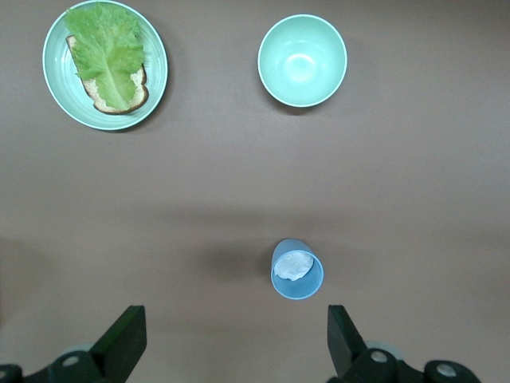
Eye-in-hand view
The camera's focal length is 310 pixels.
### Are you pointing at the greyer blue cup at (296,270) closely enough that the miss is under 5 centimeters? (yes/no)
no

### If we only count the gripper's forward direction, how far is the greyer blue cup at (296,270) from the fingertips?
approximately 36.5 centimeters

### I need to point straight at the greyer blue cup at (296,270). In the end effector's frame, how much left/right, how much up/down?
7.8 centimeters to the right, then 10.0 centimeters down

